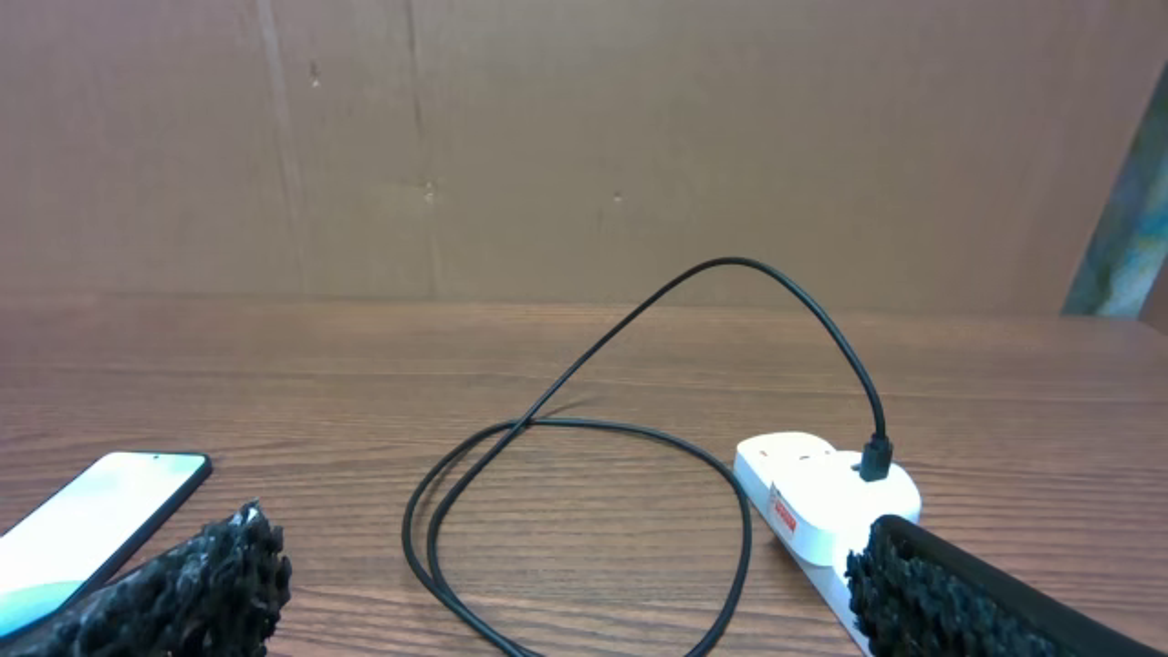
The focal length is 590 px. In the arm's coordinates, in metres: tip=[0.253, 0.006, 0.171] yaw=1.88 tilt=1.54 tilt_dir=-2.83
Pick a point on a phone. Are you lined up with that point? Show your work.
Phone: pixel (79, 537)
Spot straight below the gripper: below the picture
Error right in the picture ~ -0.276 m
Error up in the picture ~ 0.167 m
Picture right, in the arm's axes = (cos(yaw), sin(yaw)) = (cos(1.88), sin(1.88)) = (-0.304, 0.953)
Picture up, in the arm's axes = (-sin(yaw), cos(yaw)) = (-0.953, -0.304)
Move = error right * picture right + error up * picture up = -0.276 * (-0.304, 0.953) + 0.167 * (-0.953, -0.304) = (-0.075, -0.314) m
Target = tip + move = (0.253, 0.006) + (-0.075, -0.314) = (0.178, -0.308) m
Length of the move = sqrt((-0.075)**2 + (-0.314)**2) = 0.323 m
Lined up (within 0.02 m)? 0.323 >= 0.02, so no
